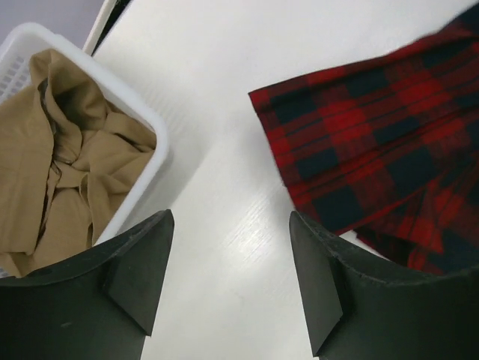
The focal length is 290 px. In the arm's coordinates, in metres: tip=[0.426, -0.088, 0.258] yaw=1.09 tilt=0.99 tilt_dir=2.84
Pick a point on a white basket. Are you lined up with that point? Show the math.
White basket: at (153, 157)
Going straight down, the gripper lands at: (282, 208)
Gap right in the picture ≈ -0.122 m
Gap up in the picture ≈ 0.054 m
Picture right, in the arm's axes = (cos(yaw), sin(yaw)) = (cos(1.09), sin(1.09)) = (0.462, 0.887)
Picture up, in the arm's axes = (-sin(yaw), cos(yaw)) = (-0.887, 0.462)
Move = gap right · picture right + gap up · picture up = -0.122 · (0.462, 0.887) + 0.054 · (-0.887, 0.462) = (-0.104, -0.083) m
Target = tip + move = (0.426, -0.088) + (-0.104, -0.083) = (0.322, -0.171) m
Length of the move = √((-0.104)² + (-0.083)²) = 0.133 m
Lined up (within 0.02 m)? 0.133 ≥ 0.02, so no
